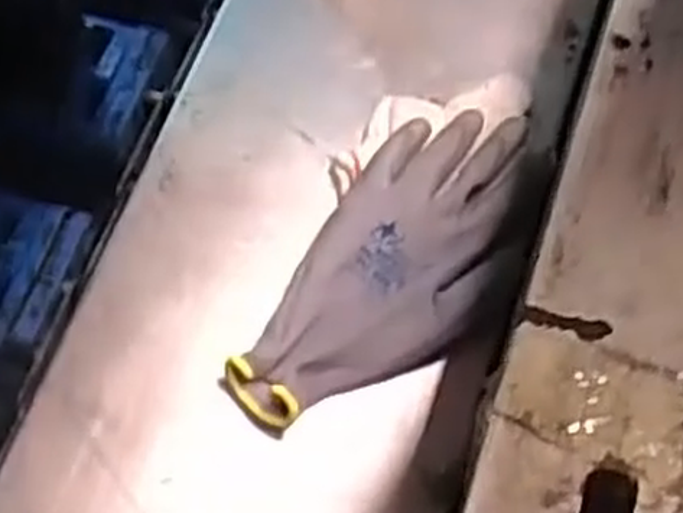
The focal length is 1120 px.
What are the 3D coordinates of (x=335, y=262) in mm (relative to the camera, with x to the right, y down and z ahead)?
(-3, 3, 614)

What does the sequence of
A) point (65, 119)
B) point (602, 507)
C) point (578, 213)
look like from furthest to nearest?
point (65, 119) > point (578, 213) > point (602, 507)

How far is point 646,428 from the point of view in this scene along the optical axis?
43.0cm

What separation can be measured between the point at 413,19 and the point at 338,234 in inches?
6.81

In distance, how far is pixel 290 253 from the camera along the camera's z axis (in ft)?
2.113

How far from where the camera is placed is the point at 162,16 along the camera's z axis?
781 mm

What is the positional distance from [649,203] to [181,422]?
274 millimetres

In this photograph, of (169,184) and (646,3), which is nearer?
(646,3)

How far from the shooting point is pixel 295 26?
2.340 feet

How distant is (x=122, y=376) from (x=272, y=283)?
97 millimetres

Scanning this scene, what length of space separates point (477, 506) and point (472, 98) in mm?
321

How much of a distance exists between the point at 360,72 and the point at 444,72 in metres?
0.052

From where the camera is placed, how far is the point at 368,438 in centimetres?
59.0

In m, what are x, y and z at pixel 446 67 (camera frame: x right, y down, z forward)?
(0.066, -0.118, 0.692)

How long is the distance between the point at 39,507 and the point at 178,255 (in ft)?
0.515

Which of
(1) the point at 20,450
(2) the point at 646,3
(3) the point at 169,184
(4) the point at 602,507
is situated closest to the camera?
(4) the point at 602,507

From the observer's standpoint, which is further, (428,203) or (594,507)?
(428,203)

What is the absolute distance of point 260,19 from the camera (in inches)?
28.16

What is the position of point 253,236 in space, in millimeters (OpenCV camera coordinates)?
(-51, -12, 649)

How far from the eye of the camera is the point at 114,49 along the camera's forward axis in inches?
29.08

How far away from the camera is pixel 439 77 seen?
2.255 ft

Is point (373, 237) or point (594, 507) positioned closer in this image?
point (594, 507)

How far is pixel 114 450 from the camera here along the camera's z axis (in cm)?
59.1
